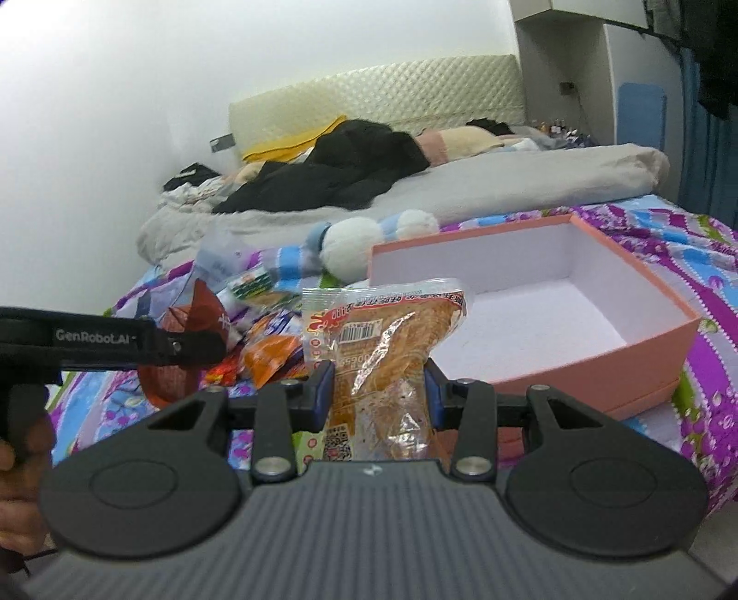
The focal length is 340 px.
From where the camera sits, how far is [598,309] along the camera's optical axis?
43.4 centimetres

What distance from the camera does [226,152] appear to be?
1.956 metres

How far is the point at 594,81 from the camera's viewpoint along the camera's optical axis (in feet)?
4.757

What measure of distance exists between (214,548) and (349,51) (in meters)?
2.180

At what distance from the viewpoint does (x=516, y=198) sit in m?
0.725

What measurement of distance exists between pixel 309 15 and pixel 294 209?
157.8cm

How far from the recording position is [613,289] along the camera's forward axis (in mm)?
389

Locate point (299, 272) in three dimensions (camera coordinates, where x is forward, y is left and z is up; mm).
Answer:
(700, 156, 29)

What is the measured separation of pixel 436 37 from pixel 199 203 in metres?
1.646

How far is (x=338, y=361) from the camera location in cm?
14.0

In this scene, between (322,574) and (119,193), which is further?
(119,193)

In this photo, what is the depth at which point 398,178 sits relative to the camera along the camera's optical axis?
1022 millimetres

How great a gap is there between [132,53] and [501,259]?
2273 mm

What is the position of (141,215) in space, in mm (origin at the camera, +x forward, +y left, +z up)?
(1514, 1256, 381)

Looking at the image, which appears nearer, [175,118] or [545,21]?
[545,21]

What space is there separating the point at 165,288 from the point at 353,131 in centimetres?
73.2

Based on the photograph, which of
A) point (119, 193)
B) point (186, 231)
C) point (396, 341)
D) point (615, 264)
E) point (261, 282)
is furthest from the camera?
point (119, 193)

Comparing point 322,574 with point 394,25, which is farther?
point 394,25

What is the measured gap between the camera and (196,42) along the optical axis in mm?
1562

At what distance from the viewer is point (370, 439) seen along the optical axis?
120mm

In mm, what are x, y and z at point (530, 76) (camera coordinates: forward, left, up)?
(1688, -969, 1306)

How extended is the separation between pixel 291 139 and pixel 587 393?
6.273ft

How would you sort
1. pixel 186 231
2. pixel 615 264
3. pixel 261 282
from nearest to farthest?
1. pixel 615 264
2. pixel 261 282
3. pixel 186 231
